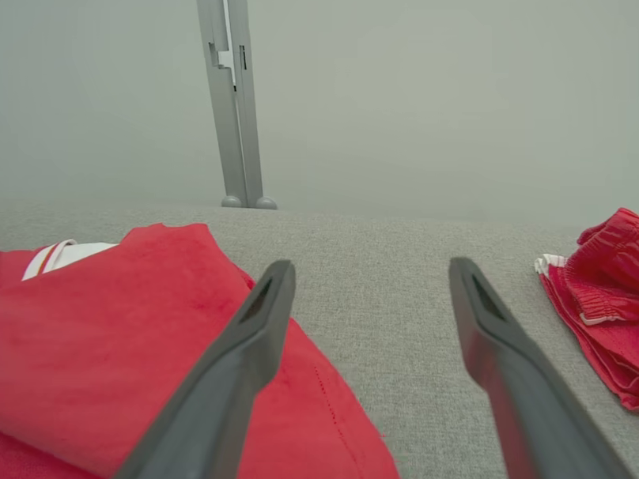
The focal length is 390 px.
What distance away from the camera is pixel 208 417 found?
0.221 feet

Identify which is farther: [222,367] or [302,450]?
[302,450]

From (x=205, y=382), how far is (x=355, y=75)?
2.075 feet

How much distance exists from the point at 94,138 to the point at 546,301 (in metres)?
0.78

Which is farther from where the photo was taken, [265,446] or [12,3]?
[12,3]

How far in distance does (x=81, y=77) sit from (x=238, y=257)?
0.57 meters

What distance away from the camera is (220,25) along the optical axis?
62.1 cm

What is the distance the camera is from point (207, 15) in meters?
0.62

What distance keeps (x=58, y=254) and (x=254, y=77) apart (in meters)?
0.45

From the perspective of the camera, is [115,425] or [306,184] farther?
[306,184]

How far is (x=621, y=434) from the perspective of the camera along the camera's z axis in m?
0.19

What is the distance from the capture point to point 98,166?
2.536ft

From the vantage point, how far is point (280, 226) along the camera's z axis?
1.315ft

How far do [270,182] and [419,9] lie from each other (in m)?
0.38

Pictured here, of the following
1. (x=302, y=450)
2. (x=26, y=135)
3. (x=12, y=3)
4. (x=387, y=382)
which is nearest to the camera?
(x=302, y=450)

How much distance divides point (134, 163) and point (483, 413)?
74.5cm

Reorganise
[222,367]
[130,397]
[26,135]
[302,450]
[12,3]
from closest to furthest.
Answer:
[222,367], [302,450], [130,397], [12,3], [26,135]

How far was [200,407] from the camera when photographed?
6.9cm

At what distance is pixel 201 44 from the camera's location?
0.64m

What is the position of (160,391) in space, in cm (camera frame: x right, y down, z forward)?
(-7.9, 7.6, 20.2)

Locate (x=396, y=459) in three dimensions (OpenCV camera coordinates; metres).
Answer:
(0.038, 0.108, 0.187)

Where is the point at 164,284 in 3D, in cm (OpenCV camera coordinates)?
(-10.1, 3.0, 26.6)

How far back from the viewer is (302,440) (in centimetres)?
17.9
